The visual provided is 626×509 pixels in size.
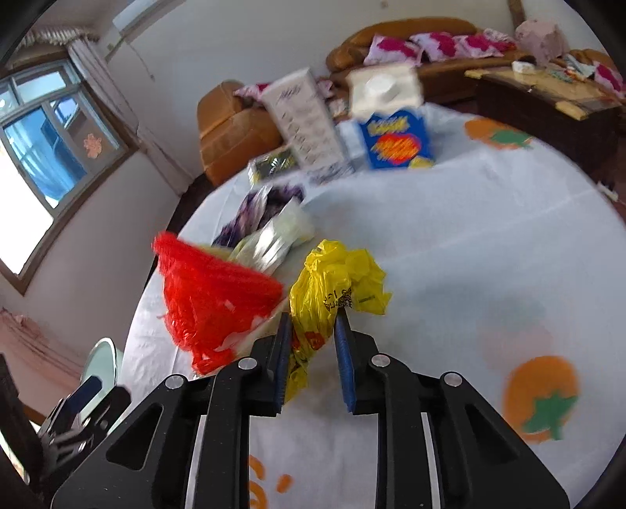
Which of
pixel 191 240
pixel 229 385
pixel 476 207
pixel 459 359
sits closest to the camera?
pixel 229 385

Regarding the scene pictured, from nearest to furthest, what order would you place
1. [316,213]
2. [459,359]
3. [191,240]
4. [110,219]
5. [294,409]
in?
[459,359]
[294,409]
[316,213]
[191,240]
[110,219]

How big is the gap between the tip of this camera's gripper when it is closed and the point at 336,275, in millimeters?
35

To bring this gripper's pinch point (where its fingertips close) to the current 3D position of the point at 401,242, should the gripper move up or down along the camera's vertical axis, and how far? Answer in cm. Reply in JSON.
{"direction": "up", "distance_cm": 4.8}

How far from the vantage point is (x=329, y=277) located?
0.11 m

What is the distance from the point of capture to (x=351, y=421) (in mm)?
115

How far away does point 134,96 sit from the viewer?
5.307 feet

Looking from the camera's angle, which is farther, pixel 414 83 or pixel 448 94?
pixel 448 94

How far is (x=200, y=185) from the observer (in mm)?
2469

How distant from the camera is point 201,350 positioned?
0.15m

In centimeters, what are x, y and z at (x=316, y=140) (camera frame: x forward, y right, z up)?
(24.2, 0.8, 12.6)

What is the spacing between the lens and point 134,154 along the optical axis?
1718 mm

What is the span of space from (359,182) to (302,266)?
11.6 cm

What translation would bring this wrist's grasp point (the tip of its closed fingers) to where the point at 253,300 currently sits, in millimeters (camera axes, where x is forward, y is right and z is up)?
(42, -42, 4)

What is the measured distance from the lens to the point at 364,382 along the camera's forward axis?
0.233 feet

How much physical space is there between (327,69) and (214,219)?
8.292 ft

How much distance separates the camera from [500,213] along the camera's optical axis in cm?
14.9

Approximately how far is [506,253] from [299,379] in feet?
0.53

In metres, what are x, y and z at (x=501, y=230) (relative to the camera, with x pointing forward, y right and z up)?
(0.142, 0.147, 0.020)

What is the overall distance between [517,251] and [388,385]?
5.75 inches

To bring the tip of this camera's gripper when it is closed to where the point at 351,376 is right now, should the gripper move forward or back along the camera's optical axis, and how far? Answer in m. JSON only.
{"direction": "back", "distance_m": 0.056}

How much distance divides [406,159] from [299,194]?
0.12 metres

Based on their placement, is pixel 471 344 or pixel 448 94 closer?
pixel 471 344

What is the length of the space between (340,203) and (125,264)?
1721 mm

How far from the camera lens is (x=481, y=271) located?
0.13m

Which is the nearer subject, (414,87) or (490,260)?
(490,260)

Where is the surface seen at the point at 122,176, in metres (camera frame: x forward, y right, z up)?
(1.511, -1.595, 0.684)
